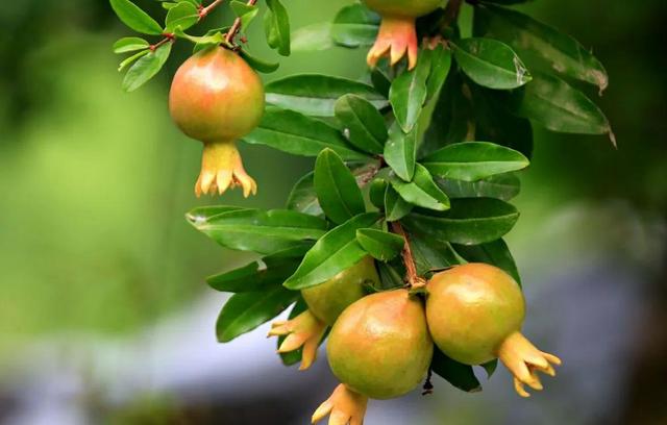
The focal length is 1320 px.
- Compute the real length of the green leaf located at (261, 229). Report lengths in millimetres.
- 57 mm.
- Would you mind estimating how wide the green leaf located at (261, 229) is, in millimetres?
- 19 mm.
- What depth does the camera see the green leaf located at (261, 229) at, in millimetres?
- 590 mm.
